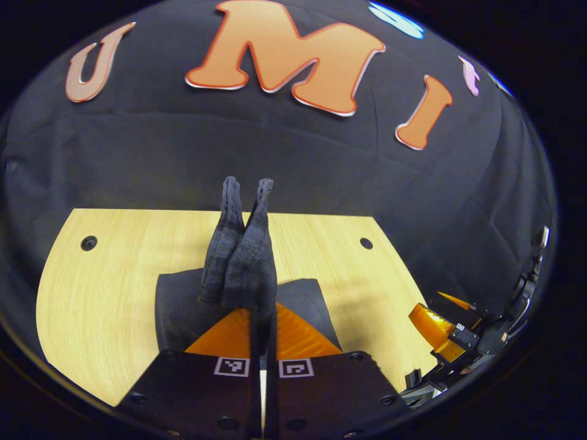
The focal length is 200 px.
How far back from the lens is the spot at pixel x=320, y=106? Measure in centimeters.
The depth is 36.4 centimeters.
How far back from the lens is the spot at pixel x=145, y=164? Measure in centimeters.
The depth is 33.4 centimeters.
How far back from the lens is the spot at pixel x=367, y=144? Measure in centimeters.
The depth is 45.9 centimeters.
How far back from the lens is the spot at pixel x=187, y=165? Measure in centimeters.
The depth is 38.3 centimeters.
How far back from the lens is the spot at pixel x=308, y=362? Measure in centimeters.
The depth is 6.4 centimeters.
